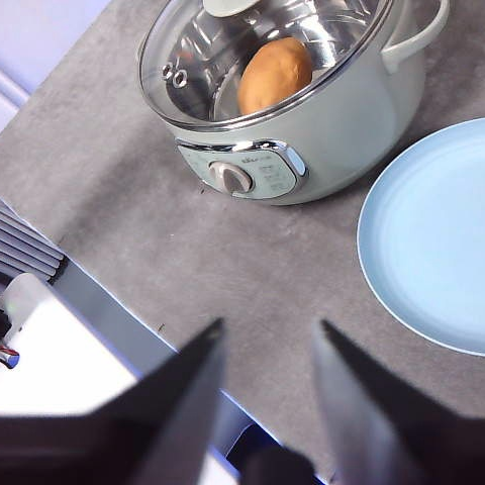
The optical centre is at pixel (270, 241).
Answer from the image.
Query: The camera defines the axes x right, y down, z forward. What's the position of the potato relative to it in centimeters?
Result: (0.7, -14.8, 39.5)
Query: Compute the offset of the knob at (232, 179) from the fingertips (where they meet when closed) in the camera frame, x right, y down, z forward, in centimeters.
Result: (-3.2, -7.8, 25.0)
